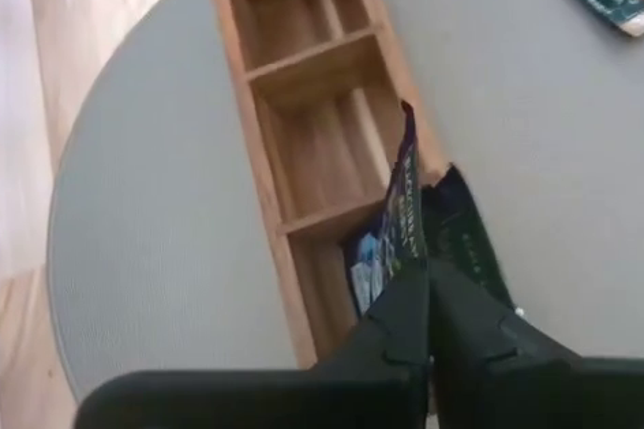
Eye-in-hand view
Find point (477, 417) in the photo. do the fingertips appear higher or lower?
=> Higher
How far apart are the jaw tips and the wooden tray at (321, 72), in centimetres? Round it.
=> Around 14 centimetres
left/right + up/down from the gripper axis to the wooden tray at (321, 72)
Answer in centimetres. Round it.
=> Left: 4 centimetres; up: 4 centimetres
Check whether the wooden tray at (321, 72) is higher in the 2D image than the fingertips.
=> Yes
